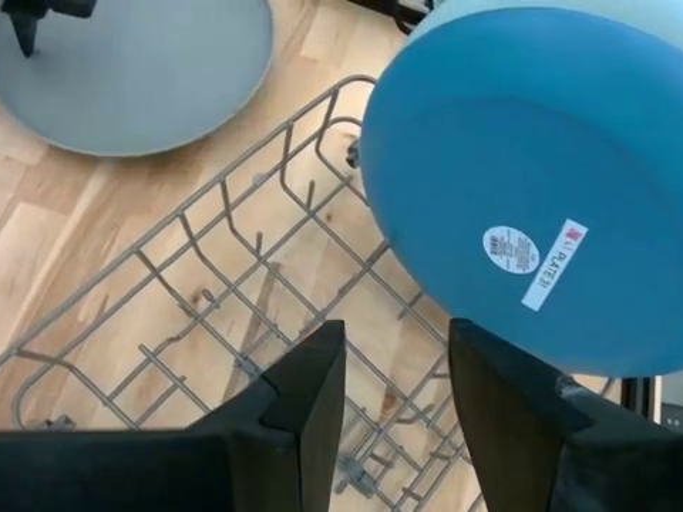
Input: The spot at pixel 668,178: less than 10 centimeters from camera?
[A] Yes [B] No
Output: [B] No
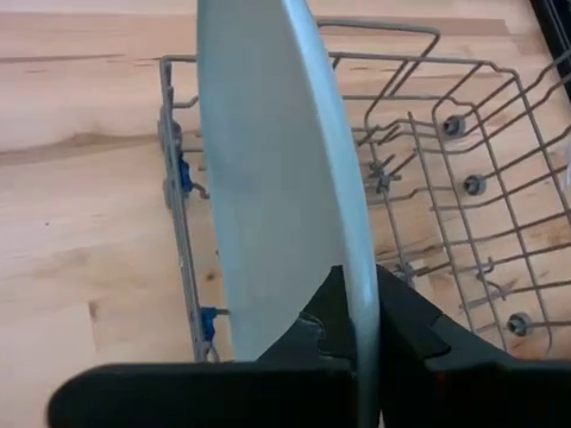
Input: The spot at pixel 162,202: less than 20 centimeters from camera?
[A] No [B] Yes
Output: [A] No
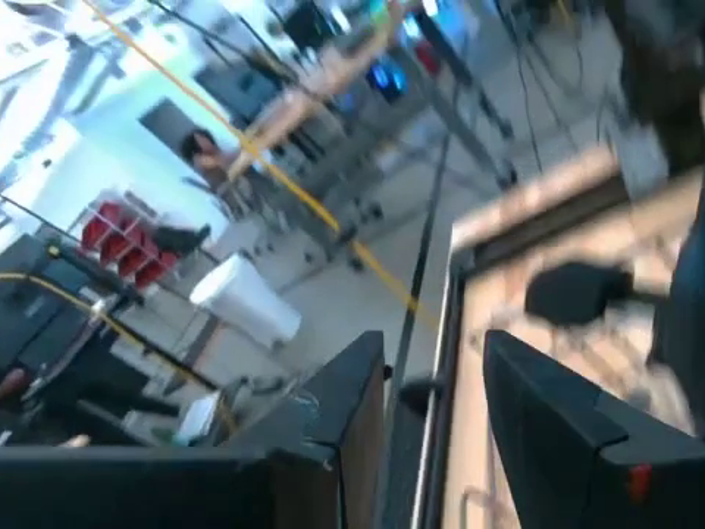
Input: The spot at pixel 272,190: less than 600 centimeters from camera?
[A] Yes [B] No
Output: [A] Yes
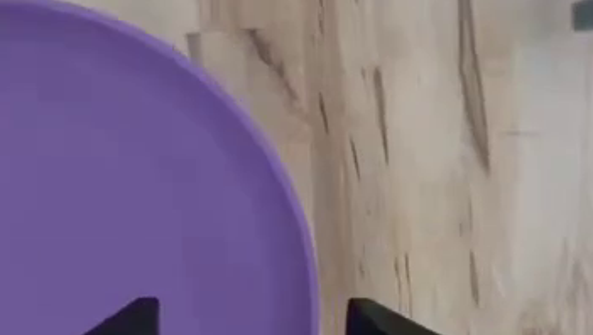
Input: The spot at pixel 323,120: less than 28 centimeters from camera?
[A] No [B] Yes
Output: [B] Yes
